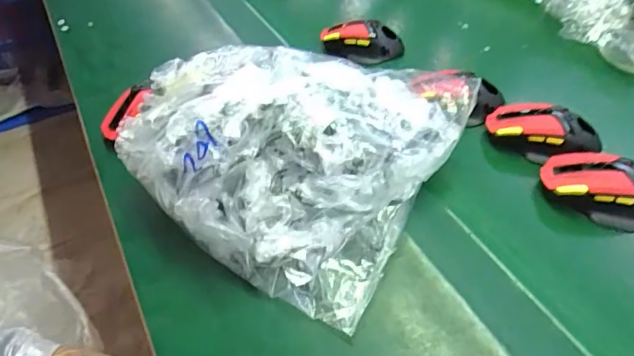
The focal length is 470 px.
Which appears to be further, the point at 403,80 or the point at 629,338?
the point at 403,80

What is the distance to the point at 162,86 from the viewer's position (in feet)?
1.691

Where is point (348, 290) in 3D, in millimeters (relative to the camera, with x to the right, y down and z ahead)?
(29, 102, 422)

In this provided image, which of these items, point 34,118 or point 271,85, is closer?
point 271,85

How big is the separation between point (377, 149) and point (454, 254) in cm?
14.1

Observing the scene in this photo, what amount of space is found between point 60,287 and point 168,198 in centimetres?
48.8

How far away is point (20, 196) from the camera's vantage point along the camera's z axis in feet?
4.976

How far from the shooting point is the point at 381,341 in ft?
1.267

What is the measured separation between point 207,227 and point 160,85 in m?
0.191

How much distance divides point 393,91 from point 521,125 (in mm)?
144

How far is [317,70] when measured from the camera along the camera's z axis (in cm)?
46.3

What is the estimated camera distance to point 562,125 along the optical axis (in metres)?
0.478

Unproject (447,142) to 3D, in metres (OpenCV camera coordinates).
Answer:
(0.130, -0.035, 0.460)

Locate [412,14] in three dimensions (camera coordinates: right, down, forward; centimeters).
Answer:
(21.4, -36.7, 103.7)

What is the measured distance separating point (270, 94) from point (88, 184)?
1262 millimetres

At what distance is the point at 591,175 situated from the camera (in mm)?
437

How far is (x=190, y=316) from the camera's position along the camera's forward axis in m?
0.438

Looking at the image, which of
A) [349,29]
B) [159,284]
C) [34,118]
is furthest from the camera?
[34,118]

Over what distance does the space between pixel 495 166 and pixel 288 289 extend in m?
0.262

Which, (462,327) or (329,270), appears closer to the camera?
(462,327)

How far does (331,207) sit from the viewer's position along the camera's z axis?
430mm

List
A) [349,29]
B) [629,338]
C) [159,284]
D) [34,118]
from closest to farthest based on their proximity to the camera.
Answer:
[629,338]
[159,284]
[349,29]
[34,118]

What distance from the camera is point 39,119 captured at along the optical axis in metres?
1.672
